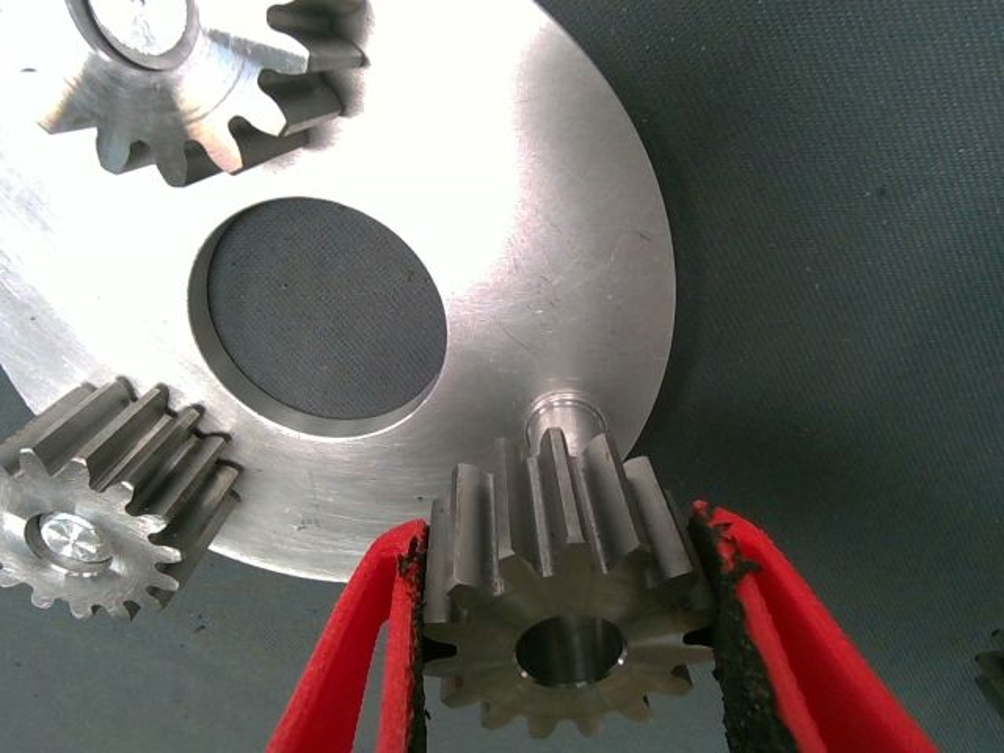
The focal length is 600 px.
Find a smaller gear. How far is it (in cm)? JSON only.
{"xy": [116, 494], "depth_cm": 10.4}
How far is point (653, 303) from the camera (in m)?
0.114
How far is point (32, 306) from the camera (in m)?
0.116
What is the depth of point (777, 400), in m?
0.129
